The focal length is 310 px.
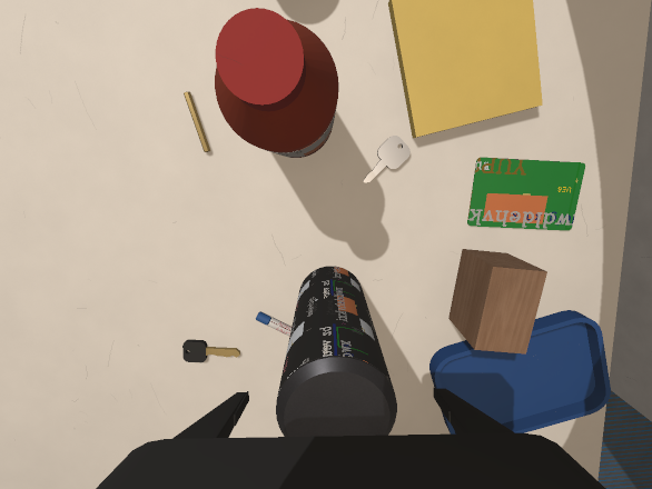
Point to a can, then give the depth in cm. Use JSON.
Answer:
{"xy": [334, 363], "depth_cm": 13.0}

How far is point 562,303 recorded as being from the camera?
267mm

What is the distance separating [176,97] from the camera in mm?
227

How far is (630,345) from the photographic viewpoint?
546 millimetres

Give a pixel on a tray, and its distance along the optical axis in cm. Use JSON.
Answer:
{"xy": [532, 379], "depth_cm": 28.1}

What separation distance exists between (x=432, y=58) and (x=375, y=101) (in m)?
0.047

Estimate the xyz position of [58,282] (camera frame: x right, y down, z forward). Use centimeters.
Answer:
(-22.0, 3.1, 26.1)

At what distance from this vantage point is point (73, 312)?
268 mm

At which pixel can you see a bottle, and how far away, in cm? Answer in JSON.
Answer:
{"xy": [274, 82], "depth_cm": 10.7}

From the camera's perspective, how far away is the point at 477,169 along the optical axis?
0.239 metres

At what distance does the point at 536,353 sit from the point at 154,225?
34.2cm

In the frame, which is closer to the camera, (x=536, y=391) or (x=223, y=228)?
(x=223, y=228)

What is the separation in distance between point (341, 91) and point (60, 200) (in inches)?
9.11

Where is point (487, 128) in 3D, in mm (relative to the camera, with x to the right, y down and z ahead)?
(123, -89, 233)

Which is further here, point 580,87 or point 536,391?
point 536,391

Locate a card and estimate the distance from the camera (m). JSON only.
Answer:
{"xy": [525, 193], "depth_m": 0.244}

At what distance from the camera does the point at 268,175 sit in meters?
0.241

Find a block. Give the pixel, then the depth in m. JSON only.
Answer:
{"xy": [496, 300], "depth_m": 0.214}

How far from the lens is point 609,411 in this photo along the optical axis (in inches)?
39.82

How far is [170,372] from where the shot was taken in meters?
0.282

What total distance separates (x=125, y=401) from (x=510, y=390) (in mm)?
348

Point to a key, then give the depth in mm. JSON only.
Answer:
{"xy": [389, 156], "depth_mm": 234}
